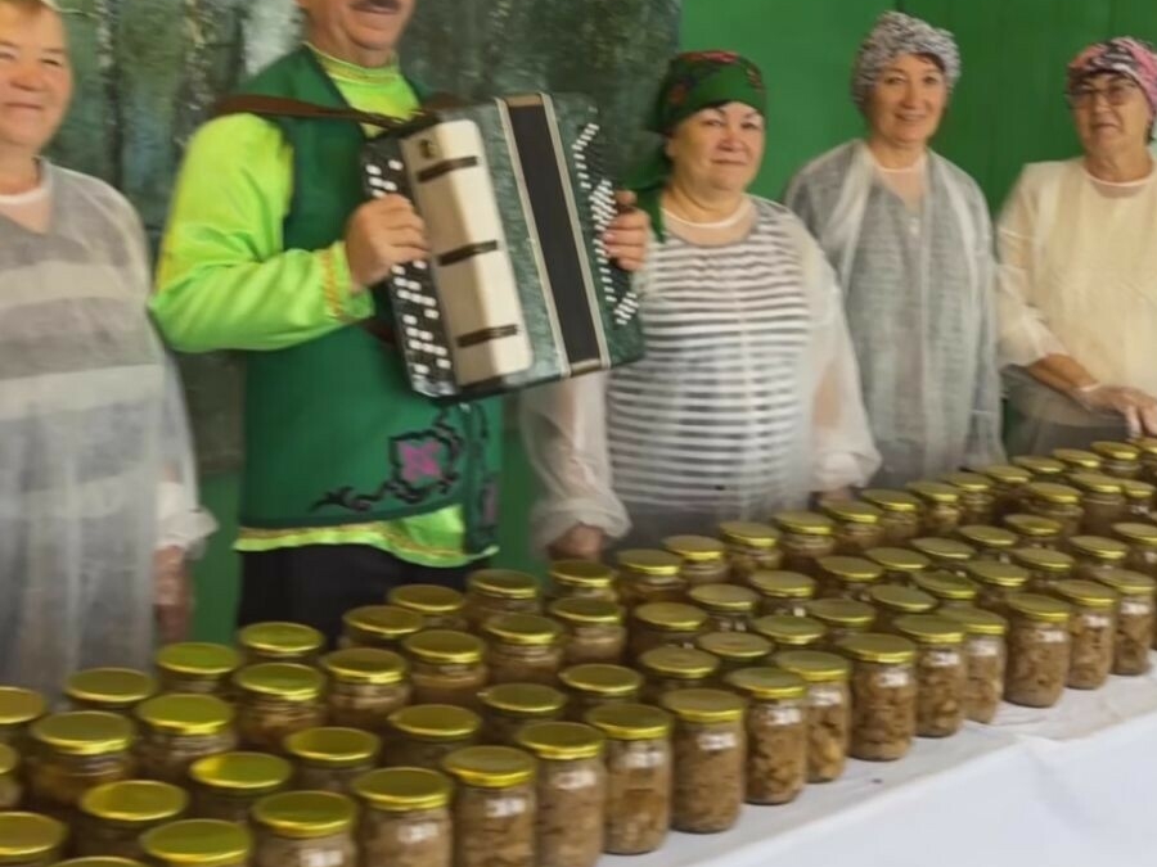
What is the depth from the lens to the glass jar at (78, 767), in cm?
124.5
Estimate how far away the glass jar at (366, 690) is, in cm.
142.0
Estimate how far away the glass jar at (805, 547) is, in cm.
199.3
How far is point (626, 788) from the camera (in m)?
1.41
